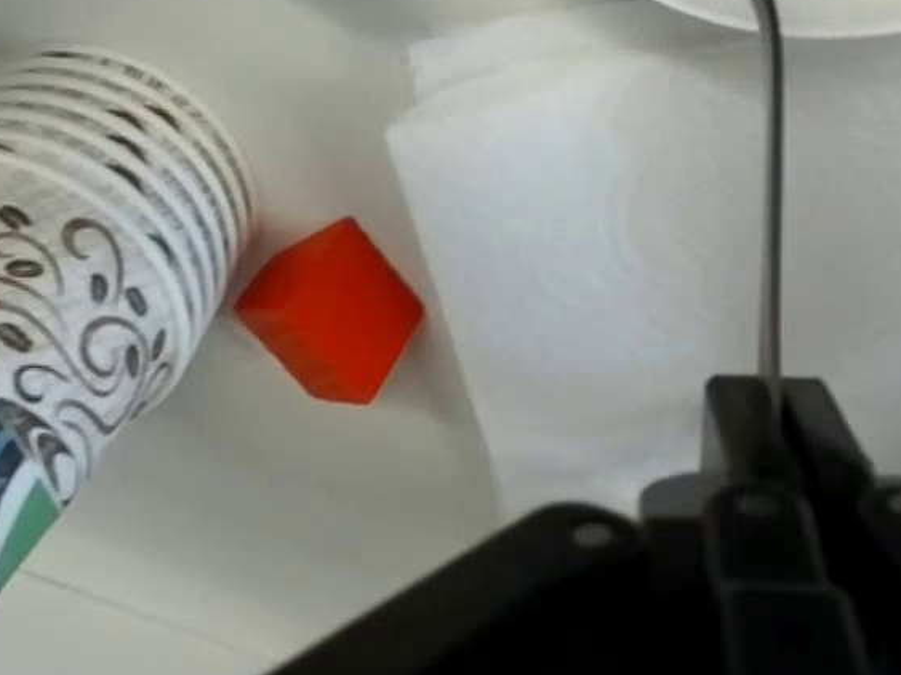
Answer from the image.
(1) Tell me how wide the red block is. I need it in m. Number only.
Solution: 0.049
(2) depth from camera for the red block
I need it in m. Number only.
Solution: 0.337
